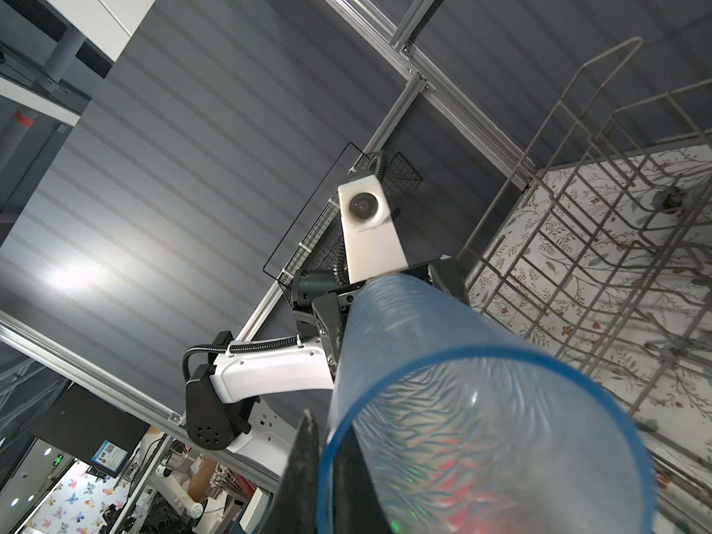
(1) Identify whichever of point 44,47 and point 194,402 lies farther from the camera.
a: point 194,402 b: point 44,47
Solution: b
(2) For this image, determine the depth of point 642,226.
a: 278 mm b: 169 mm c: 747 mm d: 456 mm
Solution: d
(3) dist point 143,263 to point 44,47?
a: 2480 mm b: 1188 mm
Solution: a
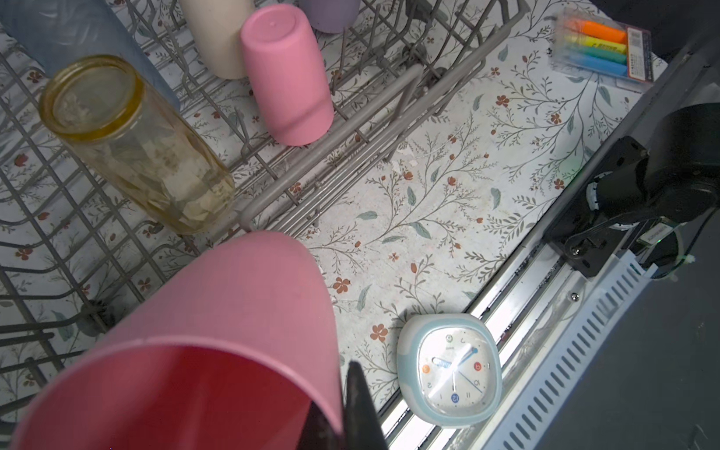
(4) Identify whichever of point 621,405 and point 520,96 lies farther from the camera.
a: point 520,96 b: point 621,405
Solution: a
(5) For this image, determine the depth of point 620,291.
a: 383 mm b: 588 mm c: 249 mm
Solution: a
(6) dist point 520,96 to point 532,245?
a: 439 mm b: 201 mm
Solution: b
